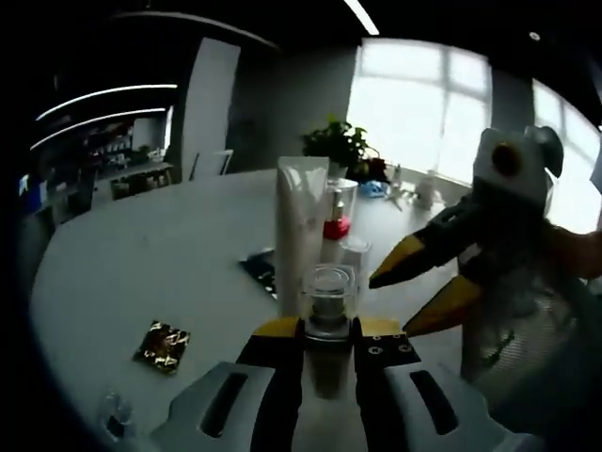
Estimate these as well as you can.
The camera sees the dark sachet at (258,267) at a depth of 12.2 inches.
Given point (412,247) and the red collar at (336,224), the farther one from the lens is the red collar at (336,224).
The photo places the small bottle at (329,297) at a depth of 3.4 inches.
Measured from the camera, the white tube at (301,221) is 5.0 inches away.
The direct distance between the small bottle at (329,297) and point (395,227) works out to 20.7 inches.
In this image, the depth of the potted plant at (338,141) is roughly 35.9 inches.
